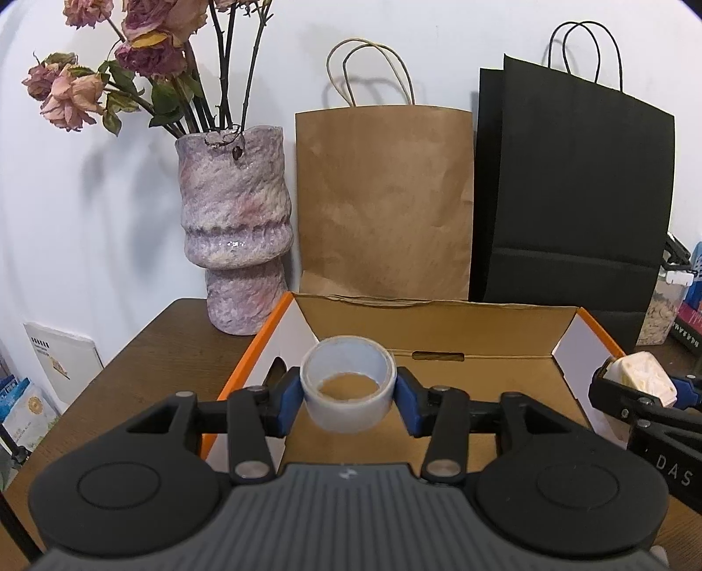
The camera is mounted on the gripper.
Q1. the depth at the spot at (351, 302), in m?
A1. About 0.339 m

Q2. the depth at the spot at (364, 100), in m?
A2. About 0.362 m

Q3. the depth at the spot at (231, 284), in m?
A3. About 0.364 m

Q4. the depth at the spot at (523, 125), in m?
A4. About 0.258 m

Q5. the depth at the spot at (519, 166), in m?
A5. About 0.274 m

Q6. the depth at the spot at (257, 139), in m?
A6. About 0.298 m

